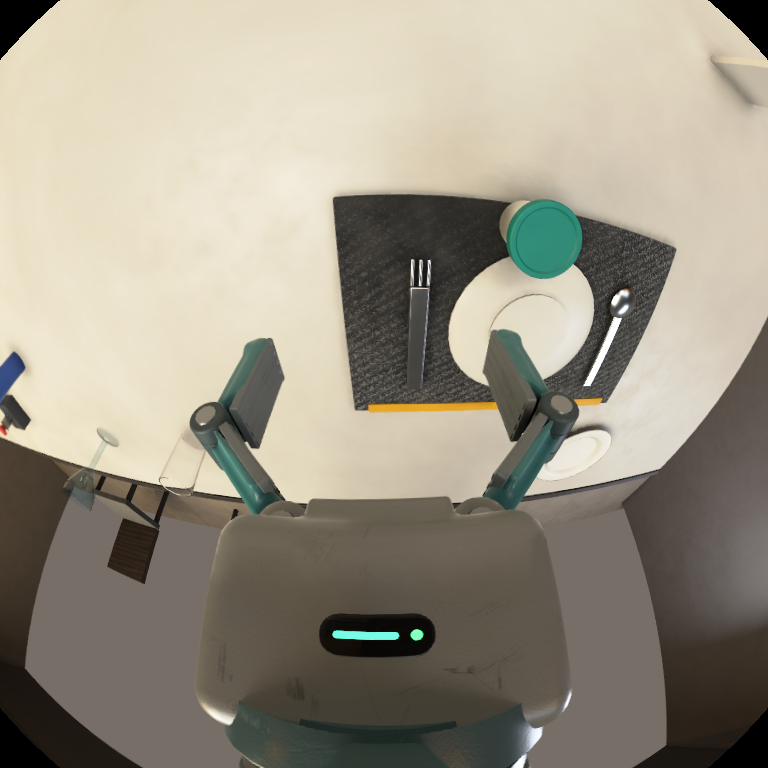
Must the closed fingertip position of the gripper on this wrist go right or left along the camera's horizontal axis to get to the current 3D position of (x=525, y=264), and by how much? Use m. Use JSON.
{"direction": "right", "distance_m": 0.119}

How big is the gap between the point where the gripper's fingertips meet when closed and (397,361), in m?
0.227

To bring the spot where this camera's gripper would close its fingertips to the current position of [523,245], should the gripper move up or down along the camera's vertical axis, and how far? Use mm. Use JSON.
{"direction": "up", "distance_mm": 98}

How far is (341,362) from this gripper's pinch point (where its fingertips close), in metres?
0.244

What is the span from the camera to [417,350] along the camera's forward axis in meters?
0.338

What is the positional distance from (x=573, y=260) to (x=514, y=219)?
0.068m

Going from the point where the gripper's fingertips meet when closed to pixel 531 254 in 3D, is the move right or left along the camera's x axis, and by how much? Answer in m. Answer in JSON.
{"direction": "right", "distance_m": 0.123}

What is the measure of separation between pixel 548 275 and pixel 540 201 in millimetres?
66

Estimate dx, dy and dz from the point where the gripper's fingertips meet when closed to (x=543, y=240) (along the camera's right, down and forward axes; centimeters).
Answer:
(13.1, -10.3, 6.9)

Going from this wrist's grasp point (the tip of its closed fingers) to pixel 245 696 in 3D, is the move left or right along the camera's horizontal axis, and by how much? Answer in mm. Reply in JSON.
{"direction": "left", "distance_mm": 22}

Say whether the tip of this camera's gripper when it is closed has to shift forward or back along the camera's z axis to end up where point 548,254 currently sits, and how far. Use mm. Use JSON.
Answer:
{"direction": "forward", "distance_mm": 77}

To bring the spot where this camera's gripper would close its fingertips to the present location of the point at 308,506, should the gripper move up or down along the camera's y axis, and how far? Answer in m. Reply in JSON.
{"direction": "down", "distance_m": 0.041}

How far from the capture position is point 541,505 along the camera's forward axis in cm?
256.8

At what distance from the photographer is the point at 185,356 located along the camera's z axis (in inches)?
14.25

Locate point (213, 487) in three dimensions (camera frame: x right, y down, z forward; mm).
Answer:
(-421, 256, 637)

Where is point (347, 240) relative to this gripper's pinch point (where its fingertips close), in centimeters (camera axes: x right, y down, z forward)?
(-3.3, -12.1, 12.6)

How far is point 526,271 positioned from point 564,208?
6.5 centimetres

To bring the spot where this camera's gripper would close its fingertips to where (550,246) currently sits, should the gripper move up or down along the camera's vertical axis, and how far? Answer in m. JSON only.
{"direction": "up", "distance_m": 0.100}

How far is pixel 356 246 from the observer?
0.266 m

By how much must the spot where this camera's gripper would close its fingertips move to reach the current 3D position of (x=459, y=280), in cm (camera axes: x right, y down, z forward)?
(7.8, -9.1, 15.3)
